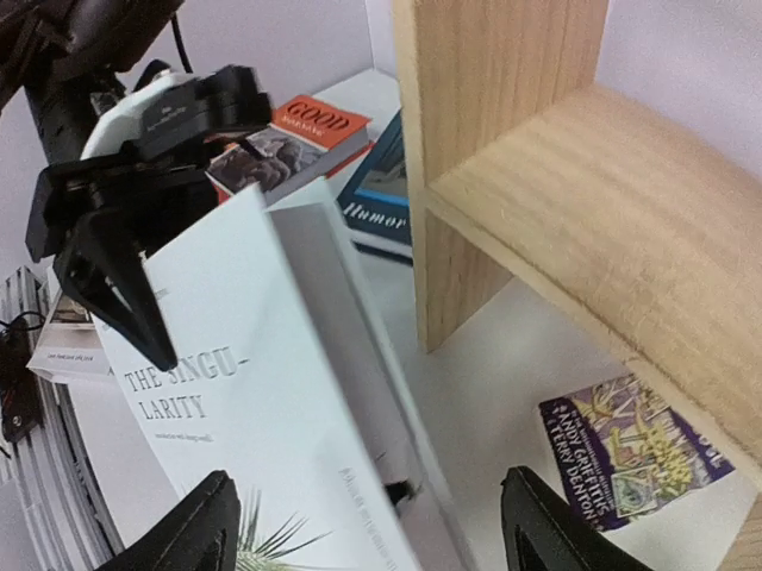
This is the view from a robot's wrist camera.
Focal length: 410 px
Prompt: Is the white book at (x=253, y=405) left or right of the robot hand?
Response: Left!

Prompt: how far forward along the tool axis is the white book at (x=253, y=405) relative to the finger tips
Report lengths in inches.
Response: 2.1 in from the fingertips.

